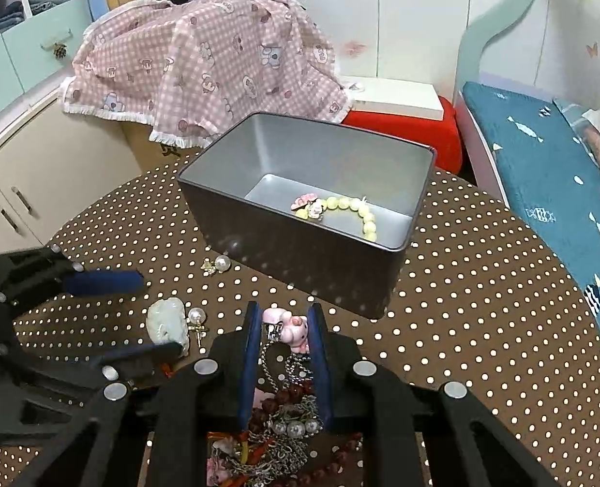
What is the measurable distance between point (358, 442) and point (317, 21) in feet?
4.701

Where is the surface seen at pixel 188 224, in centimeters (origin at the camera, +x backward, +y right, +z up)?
(-24.4, -9.5, 1.6)

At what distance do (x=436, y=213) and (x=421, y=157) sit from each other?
2.59 inches

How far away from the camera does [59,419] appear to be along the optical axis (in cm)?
7.8

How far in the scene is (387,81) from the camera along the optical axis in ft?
3.851

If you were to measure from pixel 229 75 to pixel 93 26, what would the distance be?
1.847ft

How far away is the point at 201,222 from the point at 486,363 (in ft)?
0.694

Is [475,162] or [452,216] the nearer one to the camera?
[452,216]

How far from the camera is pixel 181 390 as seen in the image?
66 millimetres

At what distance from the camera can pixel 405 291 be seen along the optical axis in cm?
18.7

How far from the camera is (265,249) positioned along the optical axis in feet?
0.589

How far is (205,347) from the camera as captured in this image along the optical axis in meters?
0.173

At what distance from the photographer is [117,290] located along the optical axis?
0.578ft

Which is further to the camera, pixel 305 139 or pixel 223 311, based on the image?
pixel 305 139

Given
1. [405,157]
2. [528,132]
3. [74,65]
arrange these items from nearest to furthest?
[405,157] → [74,65] → [528,132]

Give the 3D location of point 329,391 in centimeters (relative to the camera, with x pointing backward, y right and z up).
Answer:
(-7.4, 0.8, -4.0)

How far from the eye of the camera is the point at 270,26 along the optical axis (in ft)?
2.633

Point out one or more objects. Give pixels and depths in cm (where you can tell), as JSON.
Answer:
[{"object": "pink charm", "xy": [289, 329], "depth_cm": 13.7}, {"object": "pale bead bracelet", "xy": [362, 214]}]
